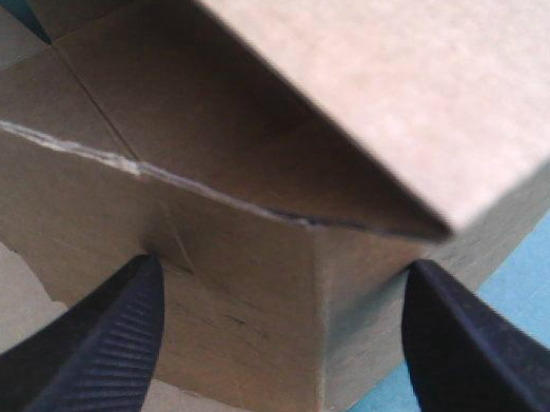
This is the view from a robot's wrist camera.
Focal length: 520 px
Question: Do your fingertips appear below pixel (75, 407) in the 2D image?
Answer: No.

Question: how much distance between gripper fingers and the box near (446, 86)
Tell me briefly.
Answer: 6.0 centimetres away.

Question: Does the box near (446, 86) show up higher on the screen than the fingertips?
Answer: Yes.

